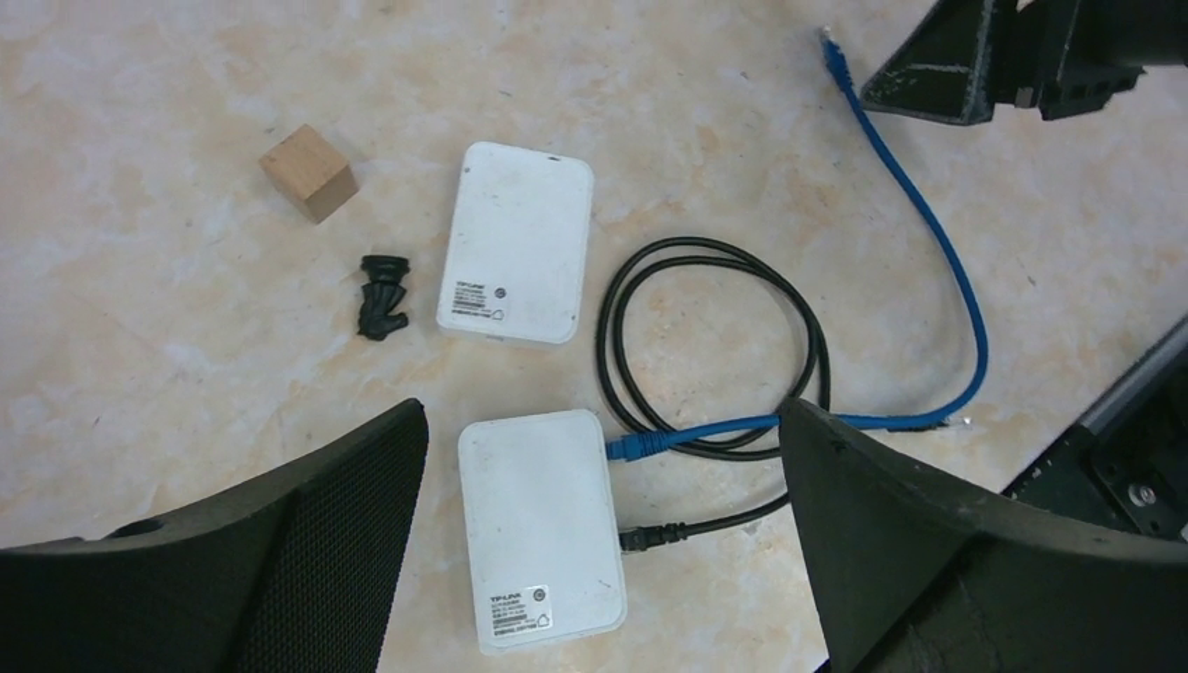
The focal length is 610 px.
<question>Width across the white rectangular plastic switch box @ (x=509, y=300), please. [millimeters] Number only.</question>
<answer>69</answer>
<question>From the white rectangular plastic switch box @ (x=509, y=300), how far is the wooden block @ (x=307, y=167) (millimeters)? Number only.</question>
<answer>115</answer>
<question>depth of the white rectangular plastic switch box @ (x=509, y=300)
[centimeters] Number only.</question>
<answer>30.3</answer>
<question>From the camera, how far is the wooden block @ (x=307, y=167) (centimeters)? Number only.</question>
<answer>28.9</answer>
